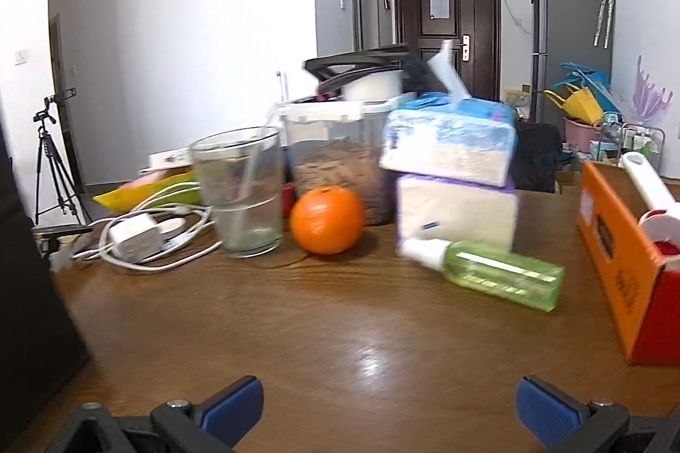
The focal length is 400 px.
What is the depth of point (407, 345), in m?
0.245
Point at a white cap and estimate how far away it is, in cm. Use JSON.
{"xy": [426, 251], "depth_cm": 30.2}
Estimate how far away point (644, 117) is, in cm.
175.1
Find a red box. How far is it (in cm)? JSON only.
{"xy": [672, 319], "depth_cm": 19.1}
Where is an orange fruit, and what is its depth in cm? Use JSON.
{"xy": [326, 220], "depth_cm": 32.0}
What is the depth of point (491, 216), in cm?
31.5
